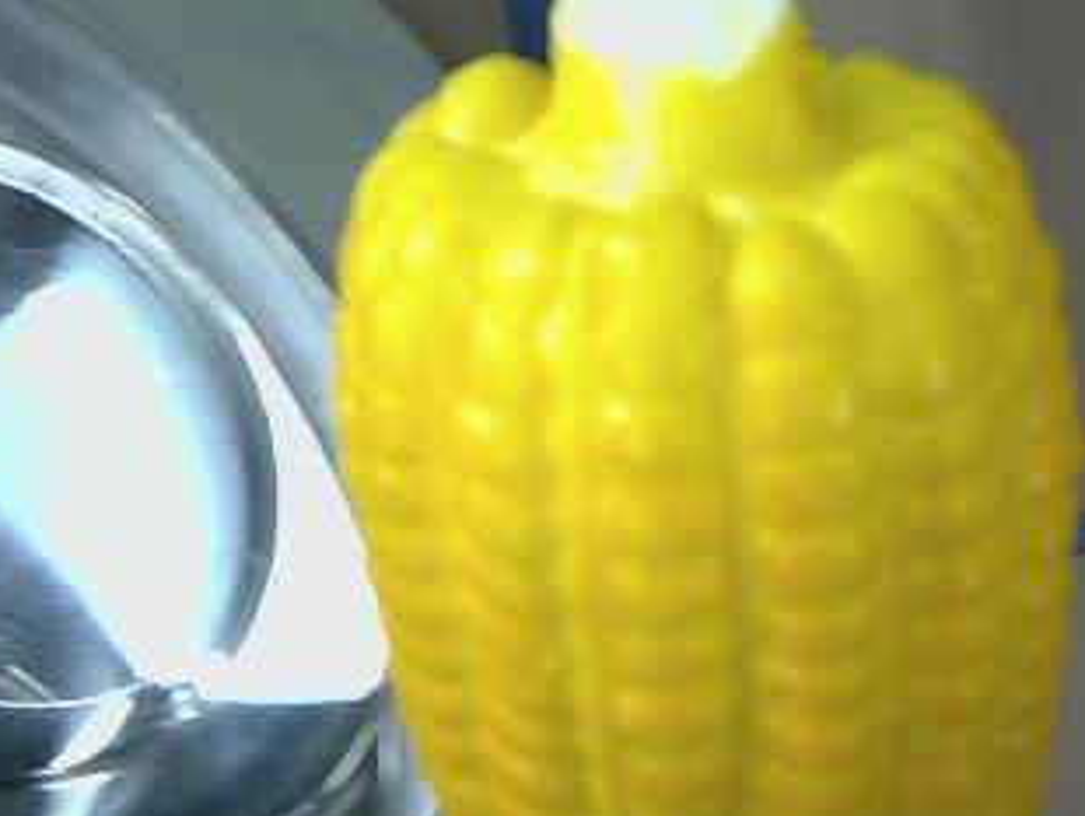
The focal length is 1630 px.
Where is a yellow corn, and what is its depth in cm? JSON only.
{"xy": [708, 422], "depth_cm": 9.8}
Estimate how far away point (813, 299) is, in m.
0.097
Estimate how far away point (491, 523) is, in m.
0.104
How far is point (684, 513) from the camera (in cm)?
9.9
